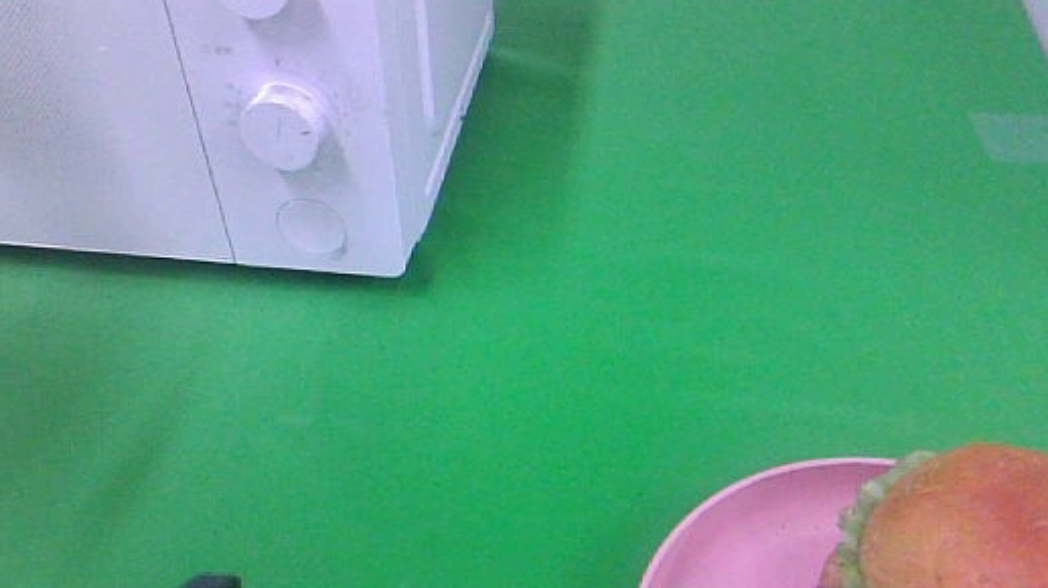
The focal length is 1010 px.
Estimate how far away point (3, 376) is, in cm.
51.0
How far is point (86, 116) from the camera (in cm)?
48.0
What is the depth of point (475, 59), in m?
0.662
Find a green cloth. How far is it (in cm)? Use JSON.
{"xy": [732, 244], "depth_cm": 57.2}
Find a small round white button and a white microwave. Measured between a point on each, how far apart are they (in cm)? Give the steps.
Small round white button: pixel (282, 120), depth ≈ 45.3 cm
White microwave: pixel (183, 100), depth ≈ 46.8 cm
Gap in the image plane ≈ 5.1 cm
Depth gap = 46.8 - 45.3 = 1.5 cm
Total distance = √(gap in the image plane² + depth gap²) = √(5.1² + 1.5²) = 5.3 cm
